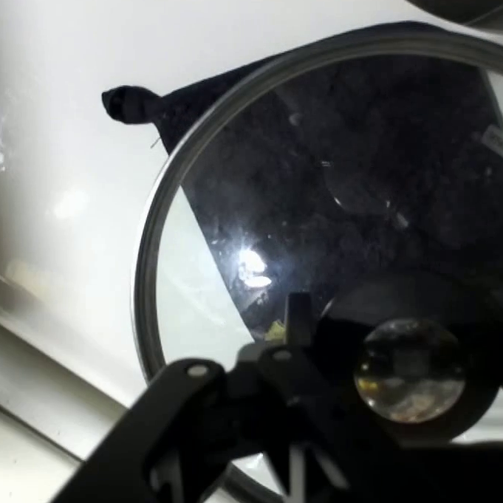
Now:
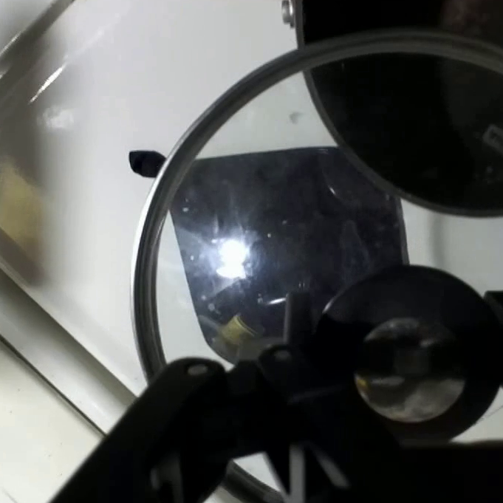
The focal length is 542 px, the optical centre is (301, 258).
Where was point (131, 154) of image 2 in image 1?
[105, 94]
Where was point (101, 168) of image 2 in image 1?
[69, 129]
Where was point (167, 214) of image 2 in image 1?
moved
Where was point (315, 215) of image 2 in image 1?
moved
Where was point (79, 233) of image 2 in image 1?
[55, 226]
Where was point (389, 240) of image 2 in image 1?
moved
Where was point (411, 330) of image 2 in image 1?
moved
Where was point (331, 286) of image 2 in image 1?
moved
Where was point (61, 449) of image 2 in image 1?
out of view
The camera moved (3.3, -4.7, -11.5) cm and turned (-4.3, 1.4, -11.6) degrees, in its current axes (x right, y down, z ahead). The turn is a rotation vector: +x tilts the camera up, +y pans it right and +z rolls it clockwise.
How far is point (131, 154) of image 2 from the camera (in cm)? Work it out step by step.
Match in image 1: (105, 94)
Lens distortion: small
With the camera's turn undone = (105, 94) rotated by (4.3, -1.4, 11.6) degrees = (127, 8)
Disparity in y = 8 - 154 = -146 px
Pixels from centre = 8 - 258 = -250 px
Depth = (focal length * move down - pixels from centre * move ahead) / disparity = (542 * (-4.7) - (-250) * (-11.5)) / (-146) = (-2547.4 - 2875) / (-146) = -5422.4 / (-146) = 37.1 cm
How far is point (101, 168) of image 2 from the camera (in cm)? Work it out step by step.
Match in image 1: (69, 129)
Lens distortion: small
With the camera's turn undone = (69, 129) rotated by (4.3, -1.4, 11.6) degrees = (83, 36)
Disparity in y = 36 - 168 = -132 px
Pixels from centre = 36 - 258 = -222 px
Depth = (focal length * move down - pixels from centre * move ahead) / disparity = (542 * (-4.7) - (-222) * (-11.5)) / (-132) = (-2547.4 - 2553) / (-132) = -5100.4 / (-132) = 38.6 cm
